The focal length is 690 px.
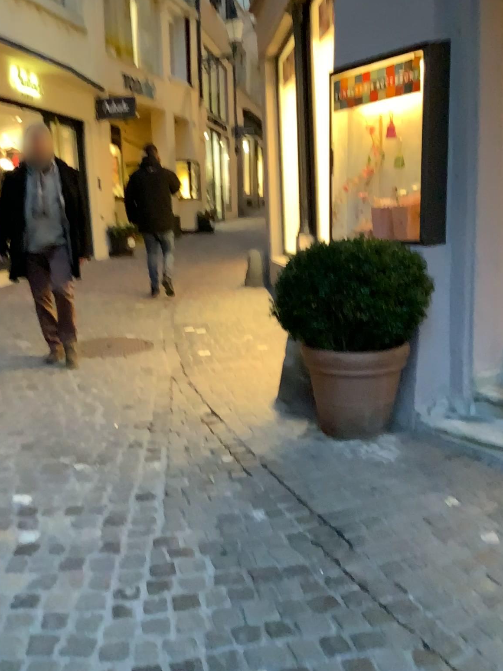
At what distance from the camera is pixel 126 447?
3485 millimetres

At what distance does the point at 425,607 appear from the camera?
2124mm

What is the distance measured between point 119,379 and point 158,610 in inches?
109

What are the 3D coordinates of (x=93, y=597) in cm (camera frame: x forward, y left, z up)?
(217, 50, -83)

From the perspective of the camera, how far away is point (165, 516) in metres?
2.73

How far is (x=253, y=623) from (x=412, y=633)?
0.46 meters

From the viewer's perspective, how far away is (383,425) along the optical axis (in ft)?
11.8

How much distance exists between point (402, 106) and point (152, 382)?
2331mm

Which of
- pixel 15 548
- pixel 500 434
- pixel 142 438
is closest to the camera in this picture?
pixel 15 548

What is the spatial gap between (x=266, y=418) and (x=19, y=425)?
1382mm

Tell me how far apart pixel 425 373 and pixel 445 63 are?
61.1 inches

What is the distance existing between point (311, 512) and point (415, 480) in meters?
0.57

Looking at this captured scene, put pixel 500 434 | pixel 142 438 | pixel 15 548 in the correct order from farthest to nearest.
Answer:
1. pixel 142 438
2. pixel 500 434
3. pixel 15 548

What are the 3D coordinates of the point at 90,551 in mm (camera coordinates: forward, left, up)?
(2449, 576, -775)

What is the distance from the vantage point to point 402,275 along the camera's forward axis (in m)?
3.32

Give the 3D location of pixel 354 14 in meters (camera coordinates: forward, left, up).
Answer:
(3.80, -0.56, 1.74)

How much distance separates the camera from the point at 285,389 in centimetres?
425

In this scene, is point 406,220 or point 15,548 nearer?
point 15,548

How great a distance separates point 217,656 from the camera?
1884 millimetres

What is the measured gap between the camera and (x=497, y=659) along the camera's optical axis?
189 centimetres

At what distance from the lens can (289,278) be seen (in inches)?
131

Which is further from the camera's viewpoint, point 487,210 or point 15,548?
point 487,210
